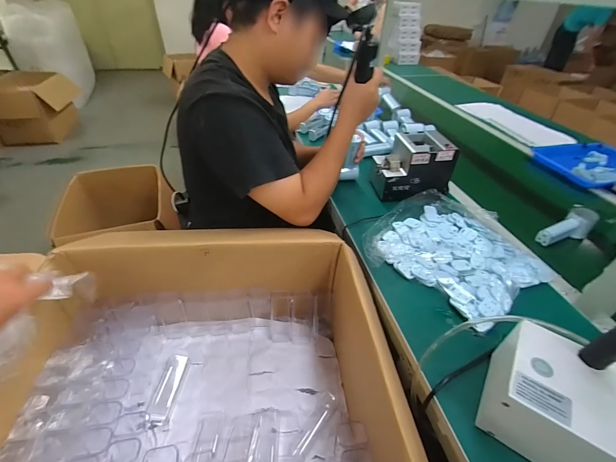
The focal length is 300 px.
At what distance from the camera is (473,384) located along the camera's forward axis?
430mm

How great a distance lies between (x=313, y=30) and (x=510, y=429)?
2.448 ft

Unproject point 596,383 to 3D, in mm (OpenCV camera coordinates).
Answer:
(338, 179, 346)

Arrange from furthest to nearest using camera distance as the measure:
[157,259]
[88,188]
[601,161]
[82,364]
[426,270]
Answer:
[88,188]
[601,161]
[426,270]
[157,259]
[82,364]

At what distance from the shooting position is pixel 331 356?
1.907 feet

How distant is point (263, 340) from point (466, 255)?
1.553ft

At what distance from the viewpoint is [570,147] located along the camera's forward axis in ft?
3.731

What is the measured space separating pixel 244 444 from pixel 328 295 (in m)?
0.288

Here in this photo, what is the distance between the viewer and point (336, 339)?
1.951ft

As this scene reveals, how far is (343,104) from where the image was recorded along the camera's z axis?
2.019ft

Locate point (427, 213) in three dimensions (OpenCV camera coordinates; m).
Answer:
(0.313, -0.045, 0.776)

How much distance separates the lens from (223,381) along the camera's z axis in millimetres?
541

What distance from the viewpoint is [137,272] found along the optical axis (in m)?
0.530

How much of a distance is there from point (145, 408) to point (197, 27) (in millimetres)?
1833

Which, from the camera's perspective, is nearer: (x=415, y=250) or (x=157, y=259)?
(x=157, y=259)

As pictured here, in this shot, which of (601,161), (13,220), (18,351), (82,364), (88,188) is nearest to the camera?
(18,351)

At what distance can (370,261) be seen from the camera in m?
0.620

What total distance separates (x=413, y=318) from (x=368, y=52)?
0.526 metres

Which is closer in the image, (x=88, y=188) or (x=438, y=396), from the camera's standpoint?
(x=438, y=396)

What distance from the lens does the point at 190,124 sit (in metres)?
0.569

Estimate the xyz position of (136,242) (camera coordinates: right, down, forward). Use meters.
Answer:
(-0.314, 0.021, 0.541)

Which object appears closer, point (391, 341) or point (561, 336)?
point (561, 336)

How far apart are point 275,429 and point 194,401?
0.152 metres
